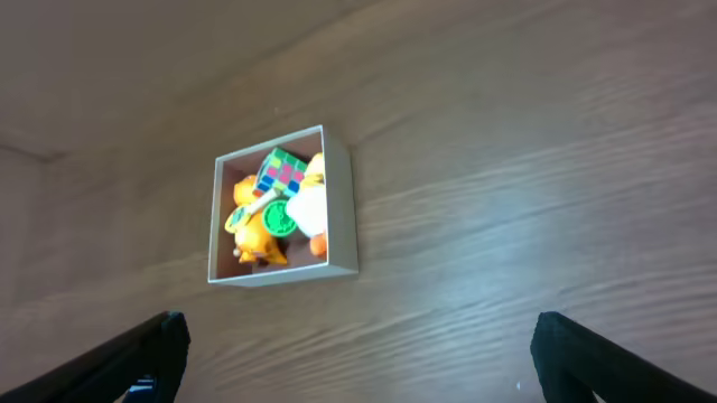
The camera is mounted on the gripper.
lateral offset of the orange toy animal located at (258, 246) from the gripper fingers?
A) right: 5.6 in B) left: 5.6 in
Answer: B
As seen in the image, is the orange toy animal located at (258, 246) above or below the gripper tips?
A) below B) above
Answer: B
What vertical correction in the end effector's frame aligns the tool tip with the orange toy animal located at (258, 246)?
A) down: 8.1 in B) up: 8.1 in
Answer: A
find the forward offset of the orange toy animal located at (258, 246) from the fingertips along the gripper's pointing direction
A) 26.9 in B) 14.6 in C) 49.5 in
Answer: B
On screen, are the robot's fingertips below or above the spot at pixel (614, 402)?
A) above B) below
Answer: A
